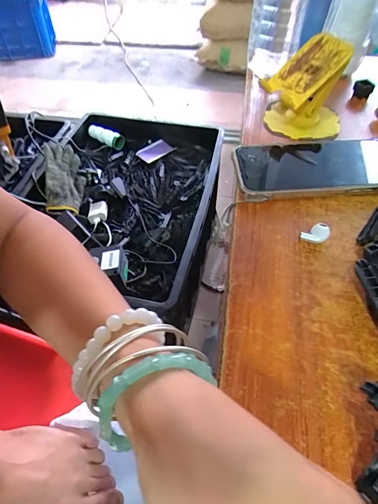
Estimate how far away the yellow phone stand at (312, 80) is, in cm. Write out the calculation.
Endpoints: (321, 32), (320, 140)
True span ≈ 12.5 cm
Span in the image = √((321 − 320)² + (140 − 32)²) = 108 px
Focal length ≈ 350 px
Depth = focal length × true span / span in the image = 350 × 12.5 / 108 = 40.5 cm
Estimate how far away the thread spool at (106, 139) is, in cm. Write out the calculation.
Endpoints: (88, 128), (124, 144)
True span ≈ 11.5 cm
Span in the image = √((124 − 88)² + (144 − 128)²) = 39 px
Depth = focal length × true span / span in the image = 350 × 11.5 / 39 = 103.2 cm
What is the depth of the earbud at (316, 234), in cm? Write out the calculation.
Endpoints: (301, 240), (328, 226)
True span ≈ 2.7 cm
Span in the image = √((328 − 301)² + (240 − 226)²) = 30 px
Depth = focal length × true span / span in the image = 350 × 2.7 / 30 = 31.5 cm
